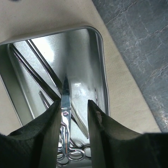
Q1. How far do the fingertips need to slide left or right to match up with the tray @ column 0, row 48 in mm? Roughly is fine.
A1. left: 64

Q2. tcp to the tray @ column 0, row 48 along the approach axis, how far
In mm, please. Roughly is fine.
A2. 28

